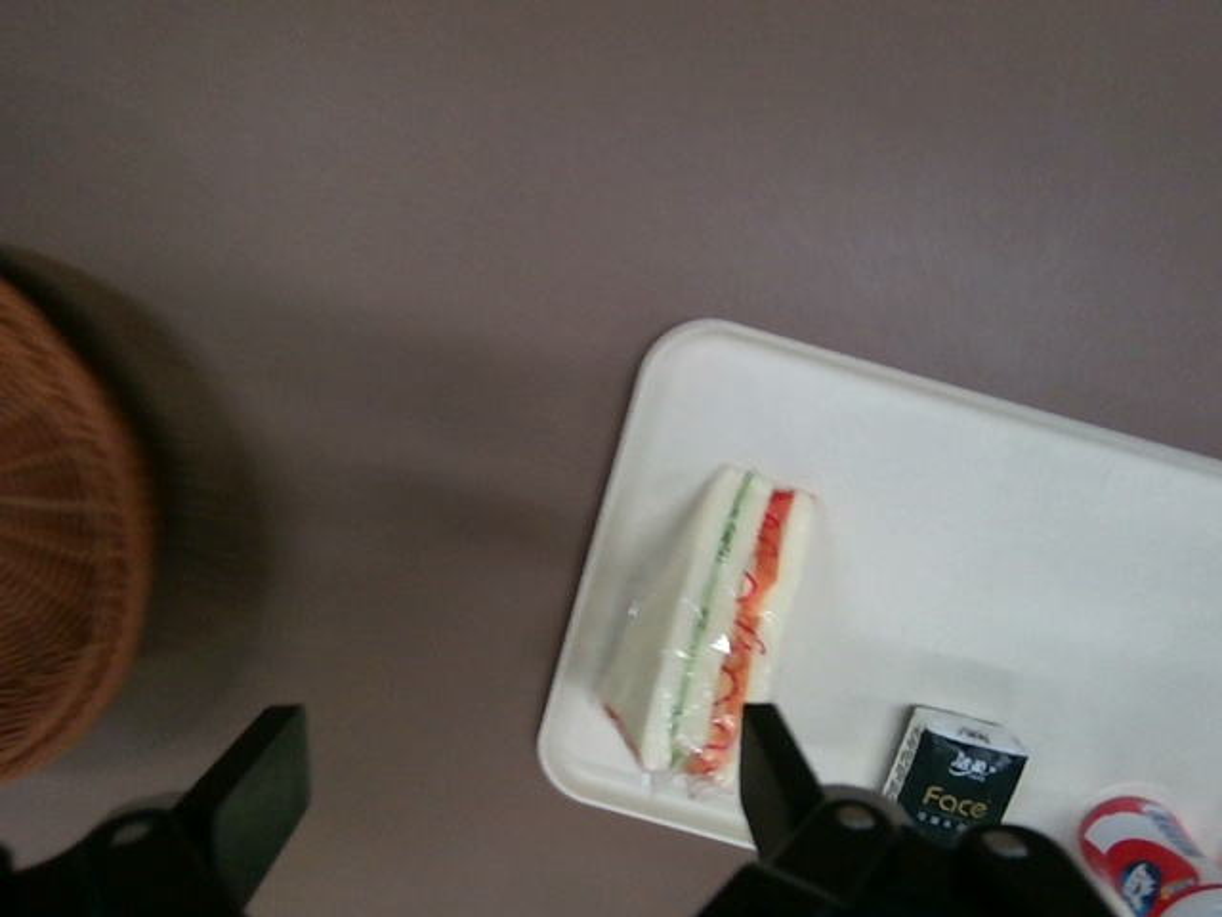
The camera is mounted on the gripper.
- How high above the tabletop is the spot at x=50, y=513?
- It's 1.7 cm up.
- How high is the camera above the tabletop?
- It's 36.5 cm up.
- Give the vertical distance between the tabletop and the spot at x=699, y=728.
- Its height is 9.7 cm.
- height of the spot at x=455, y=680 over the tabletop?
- It's 0.0 cm up.
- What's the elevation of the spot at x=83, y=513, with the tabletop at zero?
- It's 2.0 cm up.
